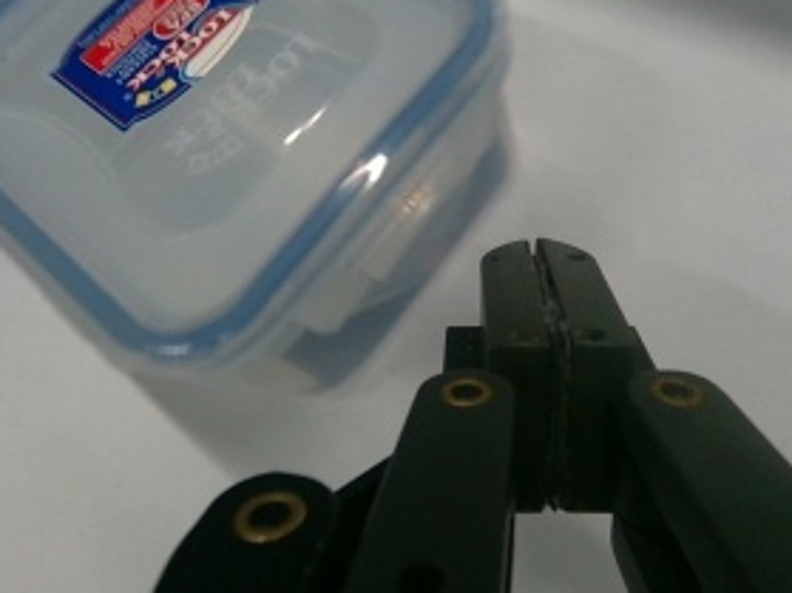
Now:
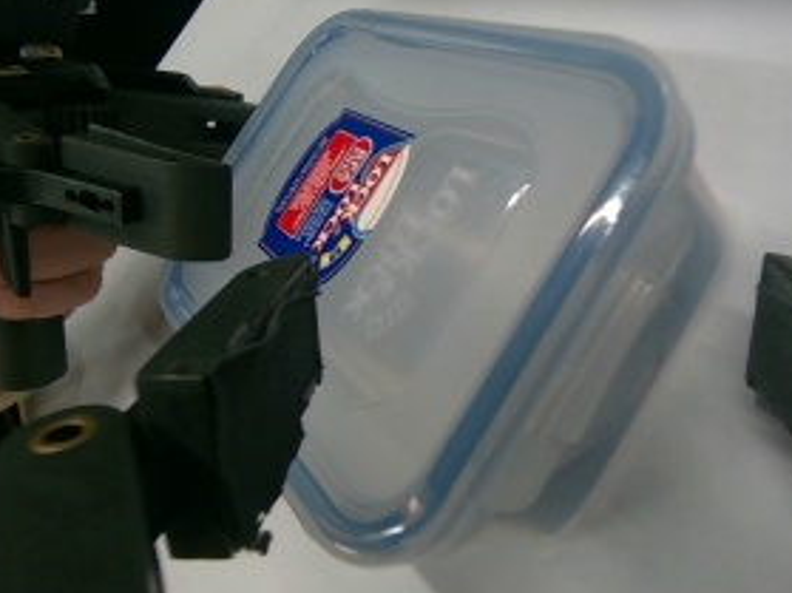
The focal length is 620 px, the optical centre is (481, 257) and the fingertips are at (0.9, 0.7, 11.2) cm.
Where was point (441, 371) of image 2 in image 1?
[266, 205]
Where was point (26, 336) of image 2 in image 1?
out of view
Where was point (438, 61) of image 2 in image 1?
out of view
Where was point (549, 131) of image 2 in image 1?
[391, 22]
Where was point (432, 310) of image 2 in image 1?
[261, 155]
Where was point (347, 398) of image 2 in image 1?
[158, 225]
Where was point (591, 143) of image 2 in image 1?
[427, 40]
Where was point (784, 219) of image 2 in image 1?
[557, 155]
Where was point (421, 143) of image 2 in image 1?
[264, 7]
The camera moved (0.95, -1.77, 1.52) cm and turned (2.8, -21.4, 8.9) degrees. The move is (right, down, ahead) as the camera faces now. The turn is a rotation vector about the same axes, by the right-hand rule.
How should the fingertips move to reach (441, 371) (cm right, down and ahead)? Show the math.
Same point in image 1: (266, 205)
Lens distortion: small
Without the rotation = (266, 205) rotated by (-2.8, 21.4, -8.9) degrees = (502, 252)
Shift in y = 252 - 371 = -119 px
Pixels from centre = 252 - 257 = -5 px
Depth = (focal length · move down - pixels from centre · move ahead) / shift = (620 · (-1.77) - (-5) · 1.52) / (-119) = (-1097.4 - (-7.6)) / (-119) = -1089.8 / (-119) = 9.2 cm
Right of the camera = (x - centre x) · depth / focal length = (441 - 481) · 9.2 / 620 = -0.6 cm
Down from the camera = (y - centre y) · depth / focal length = (371 - 257) · 9.2 / 620 = 1.7 cm
From the fingertips = (right, down, depth) - fingertips = (-0.6, 1.7, 9.2) - (0.9, 0.7, 11.2) = (-1.5, 1.0, -2.0) cm
Between the fingers? yes
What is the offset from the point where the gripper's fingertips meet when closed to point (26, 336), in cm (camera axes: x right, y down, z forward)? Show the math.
Same point in image 1: out of view, so can't triangulate
Estimated depth ≈ 20.3 cm
Right of the camera ≈ -15.1 cm
Down from the camera ≈ 2.6 cm
From the fingertips = (right, down, depth) - fingertips = (-15.1, 2.6, 20.3) - (0.9, 0.7, 11.2) = (-16.0, 1.9, 9.1) cm
Between the fingers? no
